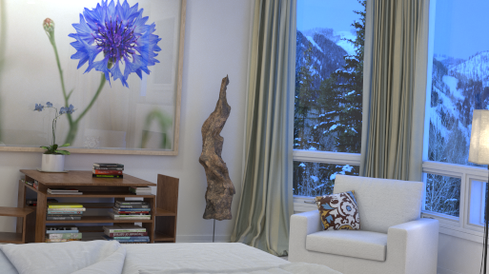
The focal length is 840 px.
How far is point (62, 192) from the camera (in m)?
5.444
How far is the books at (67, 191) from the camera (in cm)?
545.1
